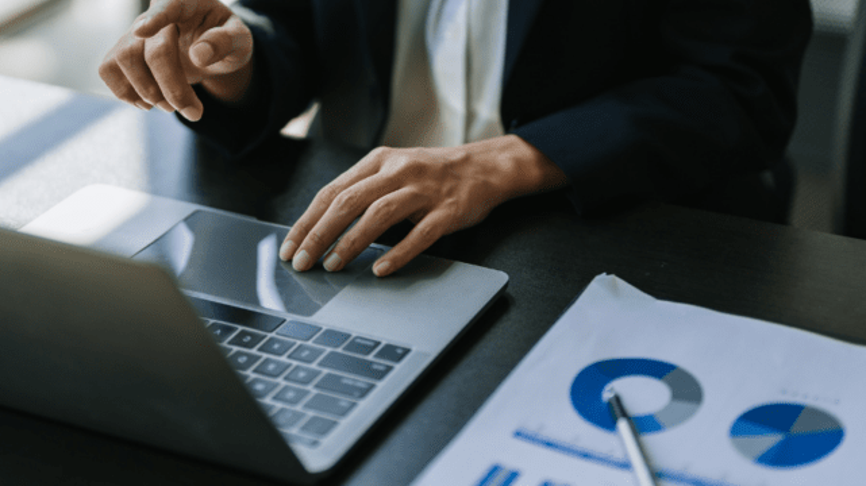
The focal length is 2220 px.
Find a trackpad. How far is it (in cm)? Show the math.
Location: (246, 263)
Endpoints: (141, 250), (368, 274)
Apparent size = √((368 - 141)² + (274 - 250)²) = 228 px
Real size ≈ 15.1 cm
Distance = focal length × real size / apparent size = 2220 × 15.1 / 228 = 147.0 cm
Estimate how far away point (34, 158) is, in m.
1.643
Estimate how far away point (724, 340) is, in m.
1.352
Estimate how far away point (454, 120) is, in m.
1.808
